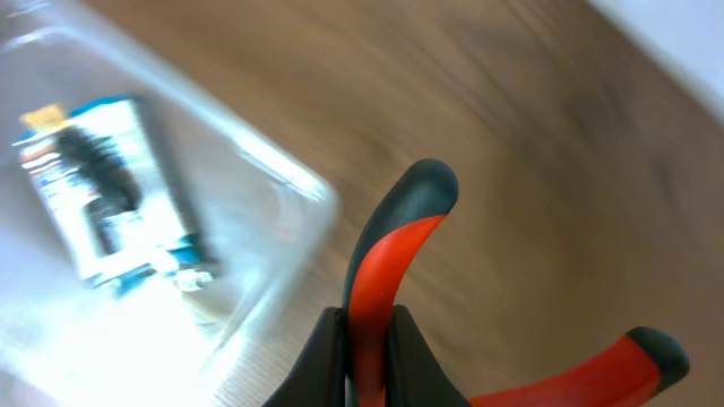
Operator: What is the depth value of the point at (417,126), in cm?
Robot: Maybe 32.7 cm.
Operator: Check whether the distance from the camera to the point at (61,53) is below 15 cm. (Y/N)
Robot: N.
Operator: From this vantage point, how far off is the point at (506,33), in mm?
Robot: That's 333 mm.
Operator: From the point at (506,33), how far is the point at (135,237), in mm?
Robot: Close to 359 mm.
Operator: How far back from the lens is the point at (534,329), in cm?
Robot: The depth is 33.2 cm.
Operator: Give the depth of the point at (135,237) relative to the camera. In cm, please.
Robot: Looks like 27.8 cm.
